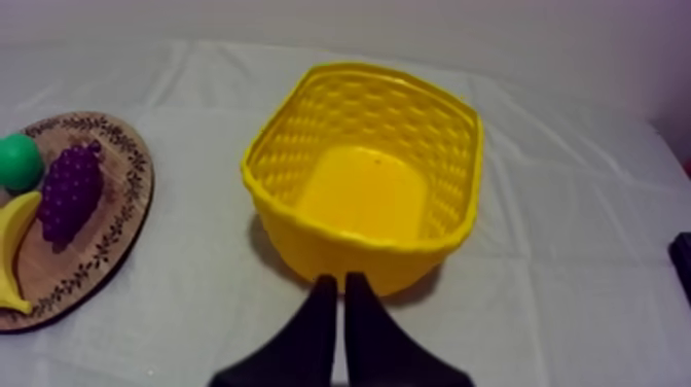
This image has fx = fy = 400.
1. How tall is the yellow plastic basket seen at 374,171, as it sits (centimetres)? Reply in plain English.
It's 10.4 cm tall.
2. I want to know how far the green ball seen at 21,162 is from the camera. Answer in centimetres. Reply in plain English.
Approximately 32.8 cm.
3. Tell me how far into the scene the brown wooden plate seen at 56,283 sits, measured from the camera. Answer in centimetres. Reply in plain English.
28.5 cm.
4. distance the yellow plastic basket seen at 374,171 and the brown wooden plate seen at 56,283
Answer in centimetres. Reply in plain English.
35.2 cm or so.
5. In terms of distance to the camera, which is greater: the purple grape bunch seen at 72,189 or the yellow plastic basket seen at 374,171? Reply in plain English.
The farther one is the yellow plastic basket.
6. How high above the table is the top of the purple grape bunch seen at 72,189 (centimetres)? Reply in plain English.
It reaches 5.0 cm.
